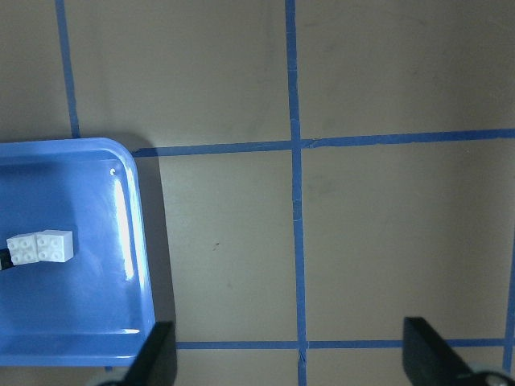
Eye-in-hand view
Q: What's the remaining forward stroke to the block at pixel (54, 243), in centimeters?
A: I'd say 26.3 cm.
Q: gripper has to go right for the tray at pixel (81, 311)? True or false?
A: False.
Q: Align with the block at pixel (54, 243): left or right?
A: Left, as far as I can tell.
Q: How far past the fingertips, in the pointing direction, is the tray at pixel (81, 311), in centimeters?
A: 29.2 cm more.
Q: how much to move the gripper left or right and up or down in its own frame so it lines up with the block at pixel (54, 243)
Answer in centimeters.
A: Move the gripper 24.6 cm left and 2.9 cm down.
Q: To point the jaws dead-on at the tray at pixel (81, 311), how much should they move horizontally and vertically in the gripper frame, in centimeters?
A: The in-plane displacement from the gripper axis to the tray at pixel (81, 311) amounts to 23.4 cm left and 12.3 cm down.
